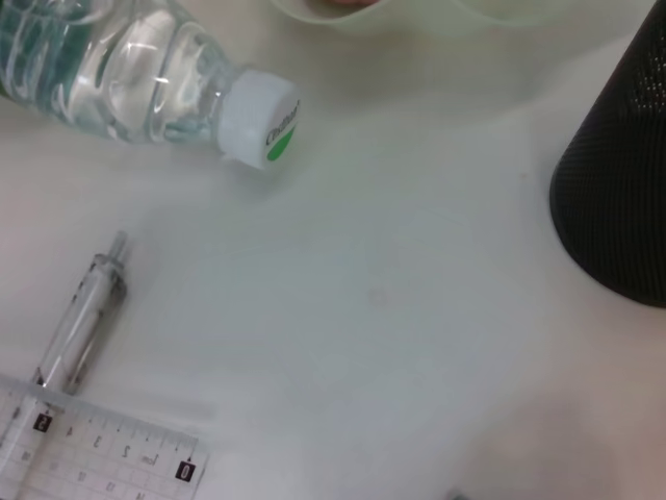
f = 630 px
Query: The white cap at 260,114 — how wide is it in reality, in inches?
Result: approximately 1.1 inches
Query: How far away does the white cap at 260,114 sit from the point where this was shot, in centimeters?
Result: approximately 21.1 centimeters
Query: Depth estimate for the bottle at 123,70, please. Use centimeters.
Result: approximately 21.6 centimeters
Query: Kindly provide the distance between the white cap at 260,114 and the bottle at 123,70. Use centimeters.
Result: approximately 5.0 centimeters
